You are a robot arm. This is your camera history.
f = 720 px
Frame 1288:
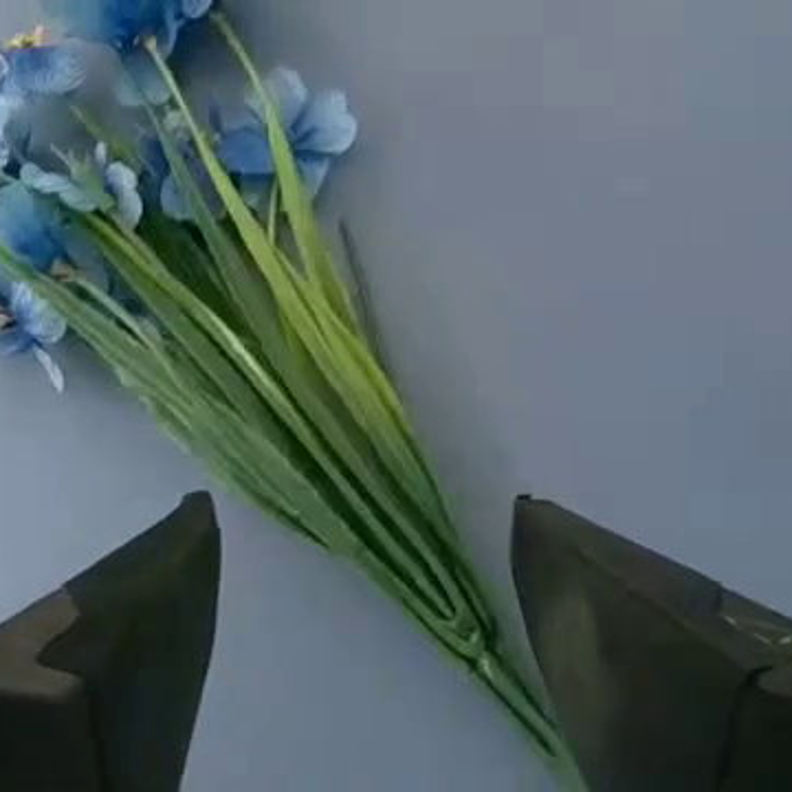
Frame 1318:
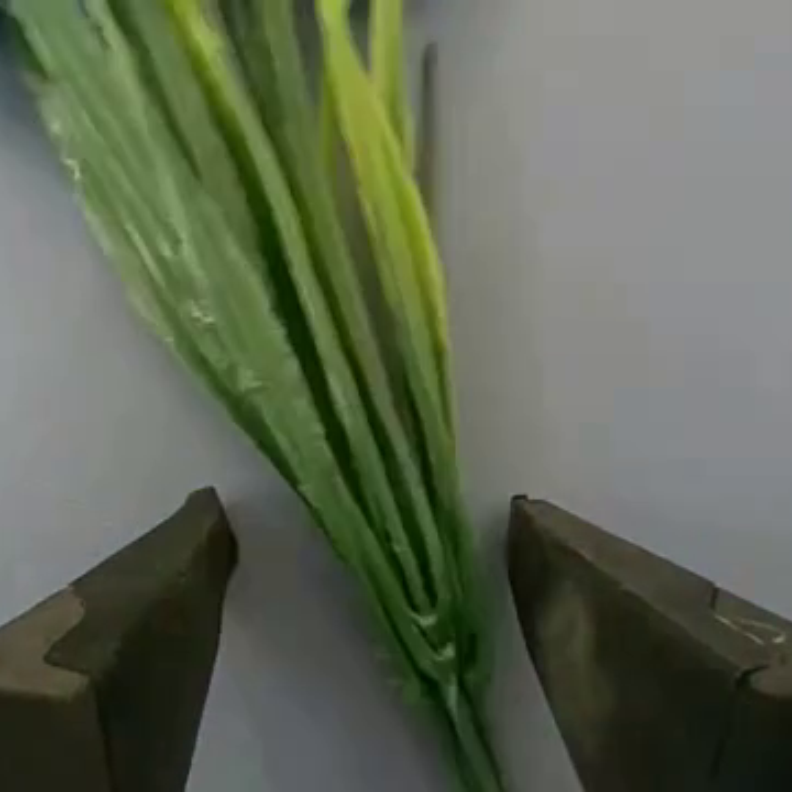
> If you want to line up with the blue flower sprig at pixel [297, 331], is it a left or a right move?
Left.
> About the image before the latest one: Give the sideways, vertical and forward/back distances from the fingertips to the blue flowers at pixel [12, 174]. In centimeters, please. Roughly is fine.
8cm to the left / 5cm up / 7cm forward.
